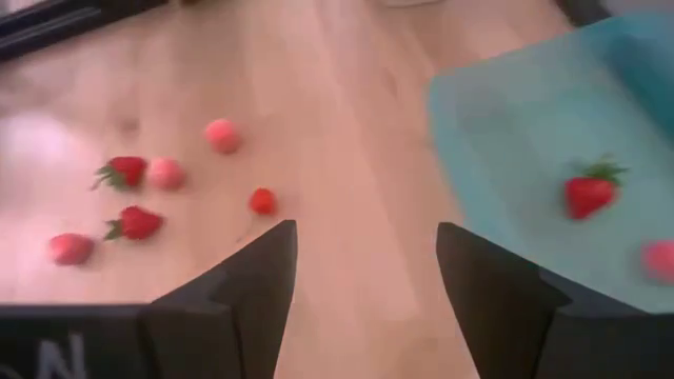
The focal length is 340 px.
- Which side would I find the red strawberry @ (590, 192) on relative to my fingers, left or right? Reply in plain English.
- Right for the red strawberry @ (590, 192).
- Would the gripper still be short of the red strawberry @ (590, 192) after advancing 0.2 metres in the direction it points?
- no
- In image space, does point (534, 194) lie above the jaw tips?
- Yes.
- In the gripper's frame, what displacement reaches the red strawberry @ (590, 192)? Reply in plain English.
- Shift 0.181 metres to the right, 0.035 metres down and 0.143 metres forward.
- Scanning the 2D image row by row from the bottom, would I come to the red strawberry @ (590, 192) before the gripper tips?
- No.
